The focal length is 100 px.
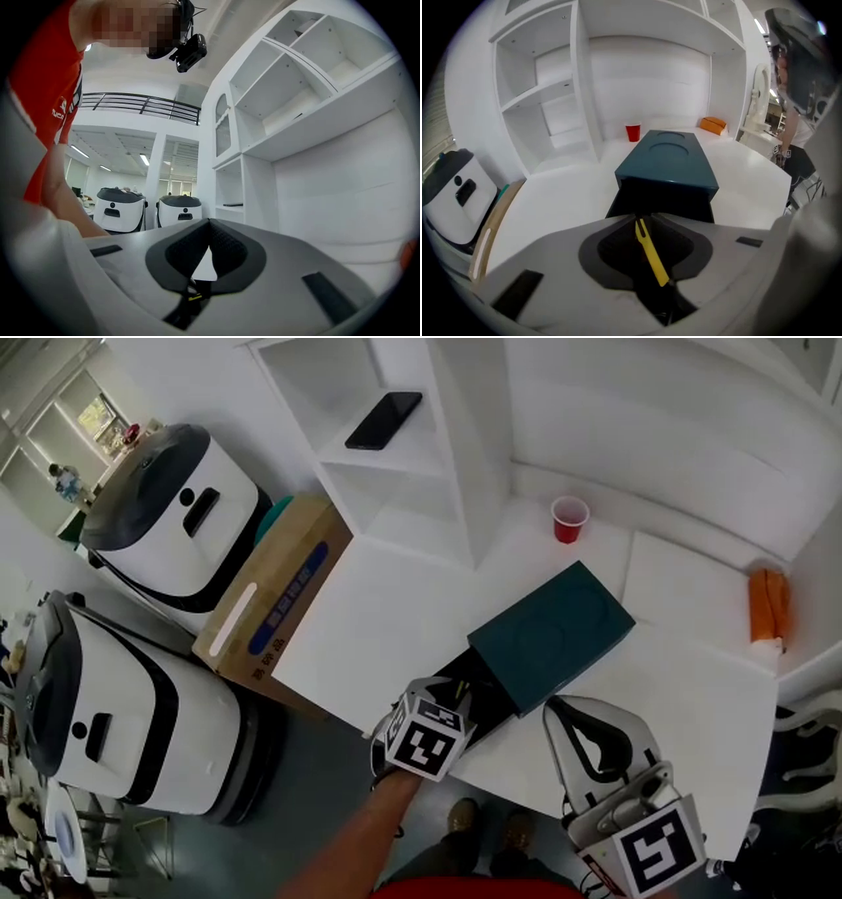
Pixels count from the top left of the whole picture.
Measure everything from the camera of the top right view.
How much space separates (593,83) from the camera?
315 millimetres

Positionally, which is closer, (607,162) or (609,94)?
(607,162)

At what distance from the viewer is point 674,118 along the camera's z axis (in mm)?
473

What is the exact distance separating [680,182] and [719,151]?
33.1 centimetres

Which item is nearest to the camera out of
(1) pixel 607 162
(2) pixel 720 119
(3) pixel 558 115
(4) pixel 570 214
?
(4) pixel 570 214

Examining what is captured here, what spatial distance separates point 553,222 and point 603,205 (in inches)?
4.61

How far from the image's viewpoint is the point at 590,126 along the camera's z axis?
24.8 cm

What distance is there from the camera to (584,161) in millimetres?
311

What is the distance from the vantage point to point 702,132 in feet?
1.48

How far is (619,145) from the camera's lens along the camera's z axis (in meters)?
0.40

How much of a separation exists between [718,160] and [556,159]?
1.917 ft

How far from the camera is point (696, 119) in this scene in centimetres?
49.7

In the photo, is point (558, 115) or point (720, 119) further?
point (720, 119)

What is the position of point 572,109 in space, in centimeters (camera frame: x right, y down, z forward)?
(-26.1, -25.4, 35.2)

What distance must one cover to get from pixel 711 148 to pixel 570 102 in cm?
60.2

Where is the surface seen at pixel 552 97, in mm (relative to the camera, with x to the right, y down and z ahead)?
(-346, -303, 294)

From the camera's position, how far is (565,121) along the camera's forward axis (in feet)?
1.22
